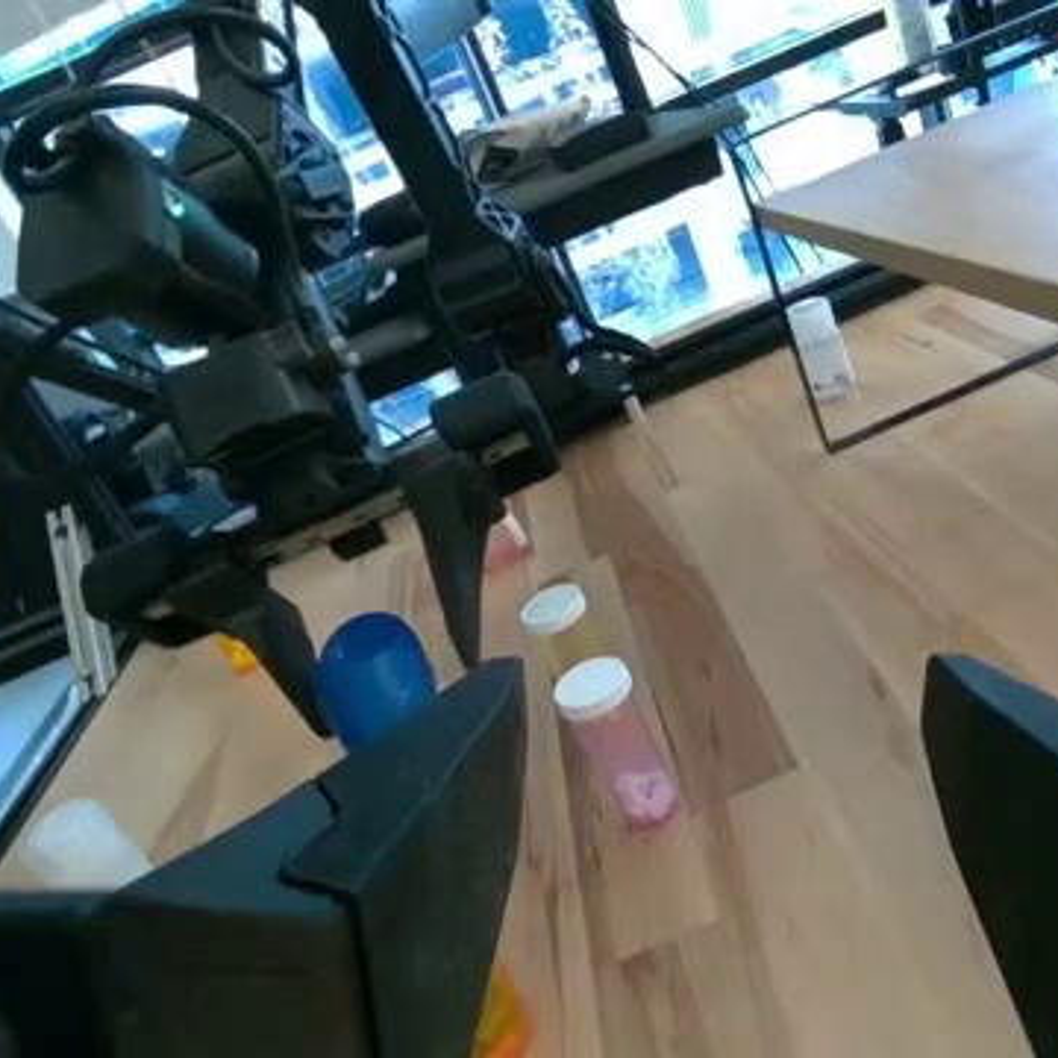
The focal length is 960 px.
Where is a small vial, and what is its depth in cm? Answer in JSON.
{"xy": [595, 703], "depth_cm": 31.9}
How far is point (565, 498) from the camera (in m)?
0.647
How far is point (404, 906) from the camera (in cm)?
6.7
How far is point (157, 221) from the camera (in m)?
0.284
